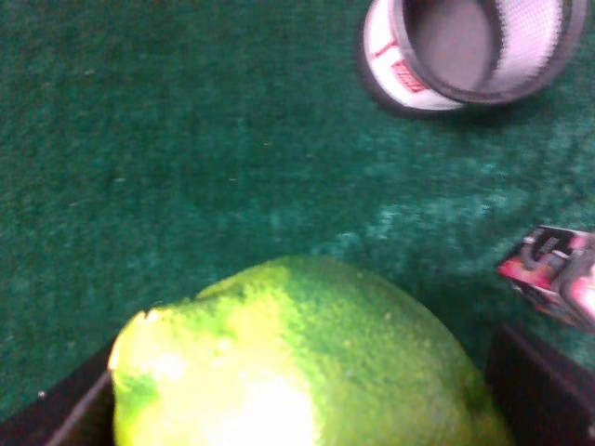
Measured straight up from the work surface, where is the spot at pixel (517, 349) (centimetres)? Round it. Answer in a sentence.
Its height is 25 cm.
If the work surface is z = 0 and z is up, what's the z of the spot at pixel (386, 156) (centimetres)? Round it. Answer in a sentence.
Its height is 0 cm.
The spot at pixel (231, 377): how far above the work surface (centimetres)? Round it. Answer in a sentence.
It's 27 cm up.
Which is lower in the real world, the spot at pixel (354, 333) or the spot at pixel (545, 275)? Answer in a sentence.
The spot at pixel (545, 275) is lower.
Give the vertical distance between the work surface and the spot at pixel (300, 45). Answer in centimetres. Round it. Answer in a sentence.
It's 0 cm up.
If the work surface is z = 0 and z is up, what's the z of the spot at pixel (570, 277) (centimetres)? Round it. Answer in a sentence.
Its height is 7 cm.
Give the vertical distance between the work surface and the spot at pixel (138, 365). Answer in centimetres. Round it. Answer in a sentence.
Its height is 26 cm.
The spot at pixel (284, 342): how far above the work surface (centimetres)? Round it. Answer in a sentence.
Its height is 27 cm.
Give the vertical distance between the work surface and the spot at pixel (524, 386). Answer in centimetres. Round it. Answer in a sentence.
It's 26 cm up.
